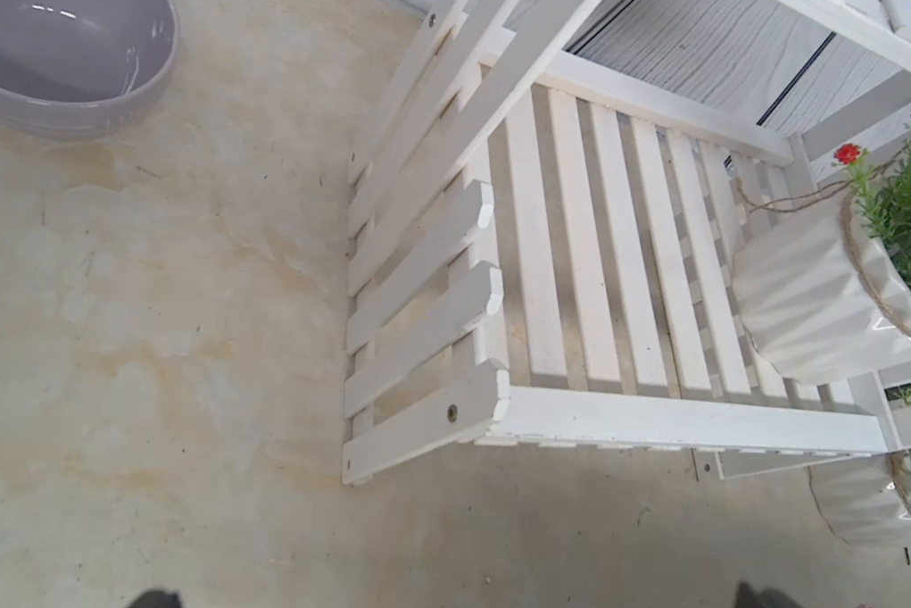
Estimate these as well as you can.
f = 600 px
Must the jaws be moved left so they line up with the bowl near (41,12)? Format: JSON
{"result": true}
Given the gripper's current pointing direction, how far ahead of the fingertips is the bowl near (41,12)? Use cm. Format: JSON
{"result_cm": 29.6}
